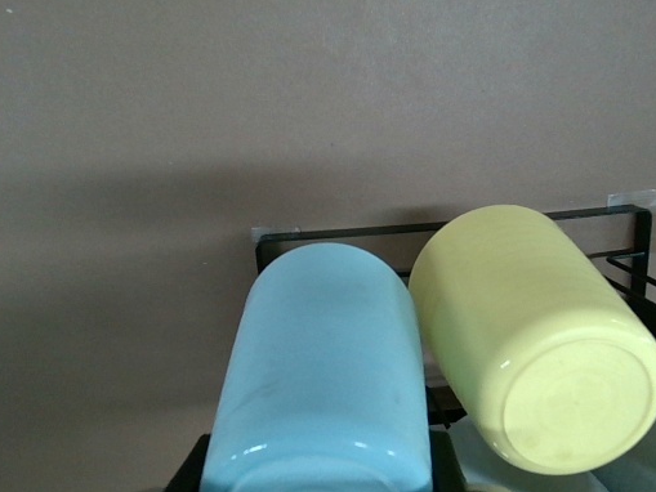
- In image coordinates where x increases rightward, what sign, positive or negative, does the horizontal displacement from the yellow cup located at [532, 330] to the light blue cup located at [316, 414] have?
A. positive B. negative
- B
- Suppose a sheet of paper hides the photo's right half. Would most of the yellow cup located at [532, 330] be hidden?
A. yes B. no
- A
